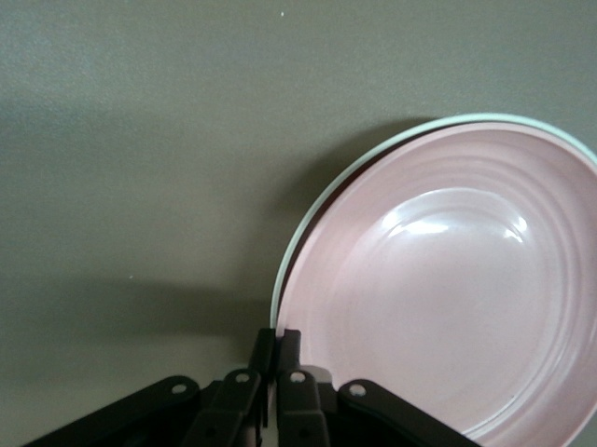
the pink plate at (448,280) distance from lens	198 millimetres
lens-to-spot at (498,429) distance	213 millimetres
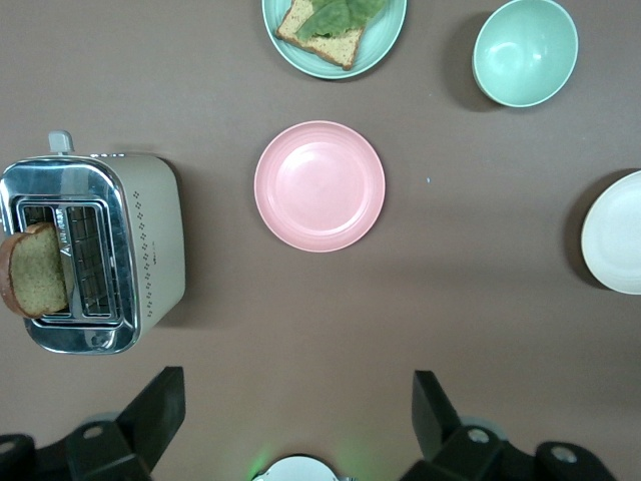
the pink plate at (321,185) distance from lens	611 millimetres
lens-to-spot at (177,23) distance	562 millimetres
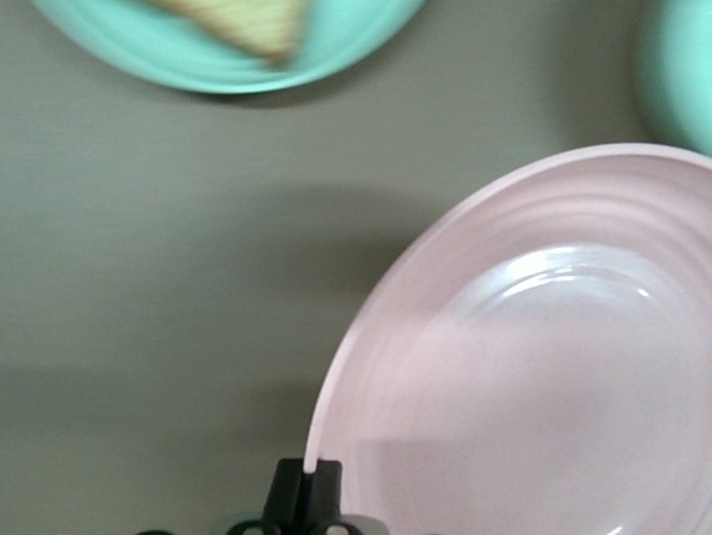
the spot at (590,502) distance from lens	203 millimetres
lens-to-pink plate at (566,411) distance	198 millimetres
